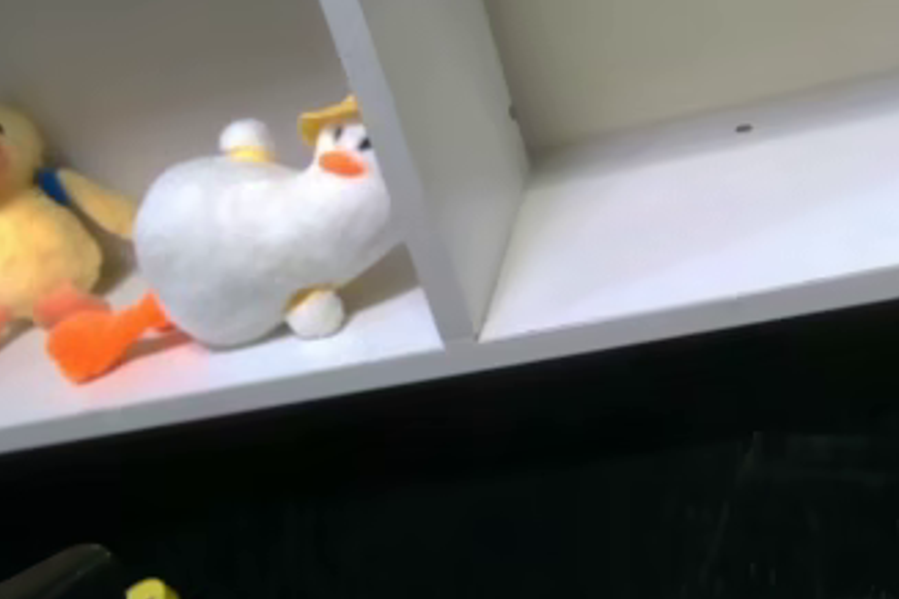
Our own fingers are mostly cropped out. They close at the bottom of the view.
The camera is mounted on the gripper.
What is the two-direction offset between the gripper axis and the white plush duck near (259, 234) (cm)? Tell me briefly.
The gripper should go 11.7 centimetres left and 6.7 centimetres down.
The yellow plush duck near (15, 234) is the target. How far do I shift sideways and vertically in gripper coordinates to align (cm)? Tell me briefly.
The gripper should go 26.7 centimetres left and 10.4 centimetres down.
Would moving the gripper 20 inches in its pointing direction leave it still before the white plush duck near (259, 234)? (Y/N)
N
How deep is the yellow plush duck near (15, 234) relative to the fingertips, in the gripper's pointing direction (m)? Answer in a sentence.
Ignoring sideways offset, the yellow plush duck near (15, 234) is ahead of the fingertips along the gripper's axis by 0.316 metres.
